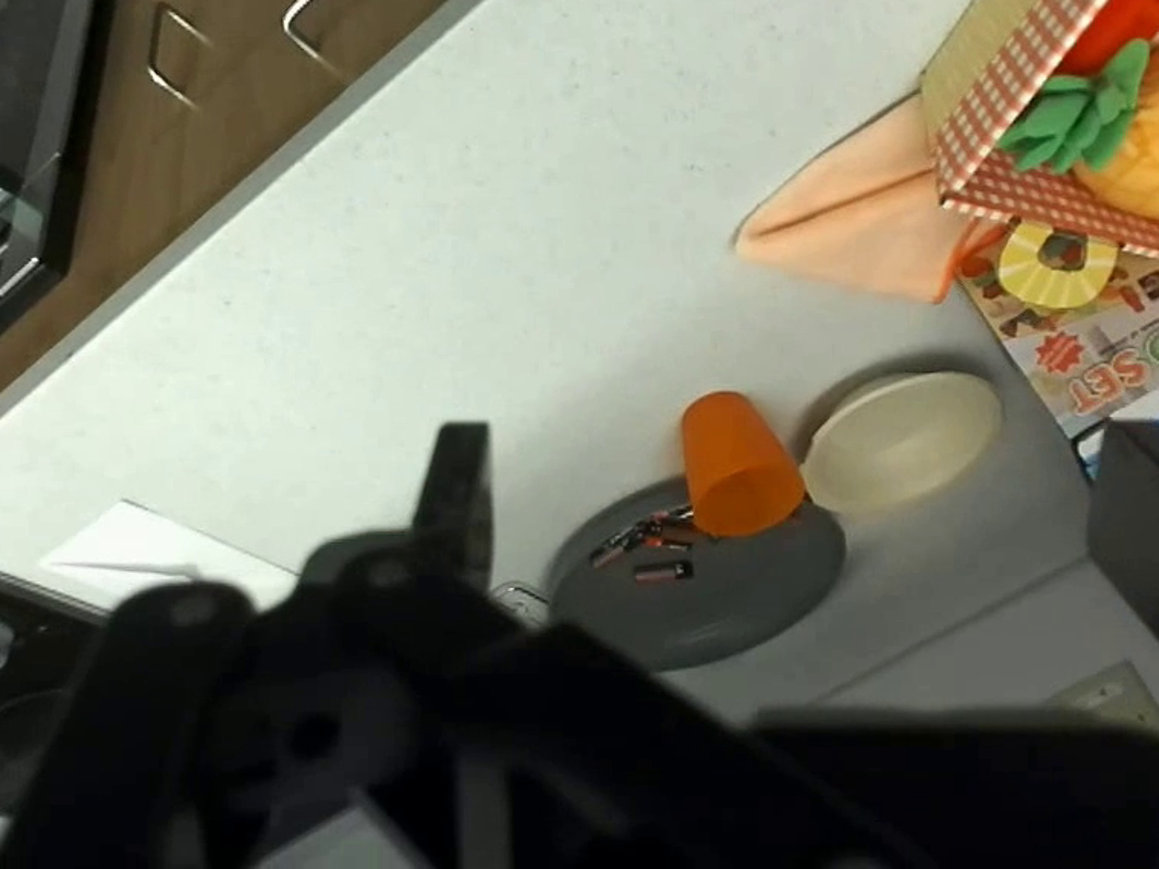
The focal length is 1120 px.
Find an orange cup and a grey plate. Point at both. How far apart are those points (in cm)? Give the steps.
Orange cup: pixel (732, 457), depth: about 77.9 cm
Grey plate: pixel (700, 610), depth: about 94.5 cm
Gap in the image plane: about 14.9 cm
Depth gap = 94.5 - 77.9 = 16.6 cm
Straight-line distance = sqrt(gap in the image plane^2 + depth gap^2) = sqrt(14.9^2 + 16.6^2) = 22.3 cm
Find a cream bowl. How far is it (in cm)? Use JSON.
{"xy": [907, 440], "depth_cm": 85.9}
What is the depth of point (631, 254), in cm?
70.9
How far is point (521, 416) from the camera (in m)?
0.788
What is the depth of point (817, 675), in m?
0.936
